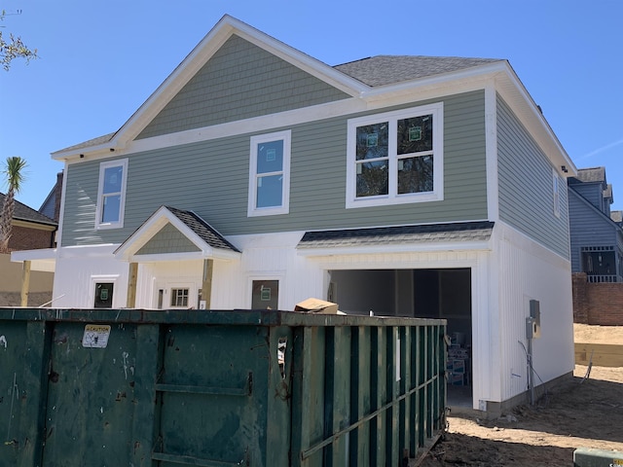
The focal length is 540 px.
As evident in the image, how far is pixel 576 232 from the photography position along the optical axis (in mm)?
31250

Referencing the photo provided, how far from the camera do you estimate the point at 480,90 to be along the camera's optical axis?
34.5 ft

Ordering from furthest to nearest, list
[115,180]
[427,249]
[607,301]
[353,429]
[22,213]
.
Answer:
[22,213] → [607,301] → [115,180] → [427,249] → [353,429]

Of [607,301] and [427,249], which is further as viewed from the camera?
[607,301]

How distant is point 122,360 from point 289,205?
31.0ft

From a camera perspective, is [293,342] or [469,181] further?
[469,181]

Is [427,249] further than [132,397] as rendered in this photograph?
Yes

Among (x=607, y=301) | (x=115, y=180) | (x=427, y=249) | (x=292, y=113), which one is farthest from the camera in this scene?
(x=607, y=301)

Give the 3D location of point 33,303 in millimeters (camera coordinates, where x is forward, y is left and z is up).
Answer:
(24484, 12671, -3173)

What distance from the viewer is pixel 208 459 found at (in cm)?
287

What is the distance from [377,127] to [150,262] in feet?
21.7

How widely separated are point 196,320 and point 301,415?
79cm

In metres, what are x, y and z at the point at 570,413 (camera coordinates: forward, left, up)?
(11.00, -5.31, -3.70)

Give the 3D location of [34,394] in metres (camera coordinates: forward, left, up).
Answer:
(3.38, 1.74, -1.01)

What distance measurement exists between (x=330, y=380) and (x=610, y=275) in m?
32.4

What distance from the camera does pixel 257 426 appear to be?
2.78m

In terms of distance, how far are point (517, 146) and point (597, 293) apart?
17.5 m

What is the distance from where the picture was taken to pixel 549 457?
7.44 meters

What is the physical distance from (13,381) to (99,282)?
40.8 feet

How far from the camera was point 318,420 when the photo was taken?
340 centimetres

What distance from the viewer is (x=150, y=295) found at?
14.0 m

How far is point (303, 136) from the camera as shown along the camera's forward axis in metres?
12.6

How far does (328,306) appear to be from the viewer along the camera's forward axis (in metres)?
5.36
